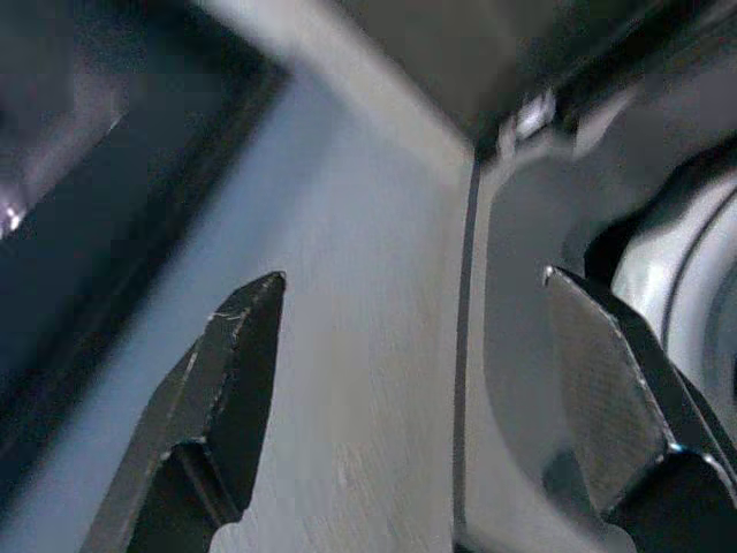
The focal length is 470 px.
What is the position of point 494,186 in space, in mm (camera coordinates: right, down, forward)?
(88, -65, 343)

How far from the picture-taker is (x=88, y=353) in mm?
290

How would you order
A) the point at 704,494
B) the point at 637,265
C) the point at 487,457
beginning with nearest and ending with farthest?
the point at 704,494 → the point at 487,457 → the point at 637,265

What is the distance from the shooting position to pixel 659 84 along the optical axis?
0.278m

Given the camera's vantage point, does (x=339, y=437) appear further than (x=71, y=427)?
Yes

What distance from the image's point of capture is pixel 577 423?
9.1 cm

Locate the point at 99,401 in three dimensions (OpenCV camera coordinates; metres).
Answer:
(-0.170, 0.078, 0.288)

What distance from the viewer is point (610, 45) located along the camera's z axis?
28.4 cm

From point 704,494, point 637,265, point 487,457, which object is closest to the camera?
point 704,494

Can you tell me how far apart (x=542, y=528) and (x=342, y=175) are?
1.354 ft

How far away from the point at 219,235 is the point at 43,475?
20.9 centimetres

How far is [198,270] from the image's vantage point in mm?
372

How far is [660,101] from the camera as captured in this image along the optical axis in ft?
0.930

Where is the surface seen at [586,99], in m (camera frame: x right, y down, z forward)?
(0.137, -0.114, 0.301)

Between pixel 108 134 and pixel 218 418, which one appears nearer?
pixel 218 418

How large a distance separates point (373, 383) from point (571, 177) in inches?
9.80

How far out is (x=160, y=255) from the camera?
34.4 cm

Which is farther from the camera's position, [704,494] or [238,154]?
[238,154]

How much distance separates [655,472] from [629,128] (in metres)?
0.288

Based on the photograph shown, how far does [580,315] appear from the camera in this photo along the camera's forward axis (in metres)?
0.093

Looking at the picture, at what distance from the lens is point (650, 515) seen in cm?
7.2

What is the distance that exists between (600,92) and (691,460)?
289 mm

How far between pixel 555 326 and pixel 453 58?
0.870ft
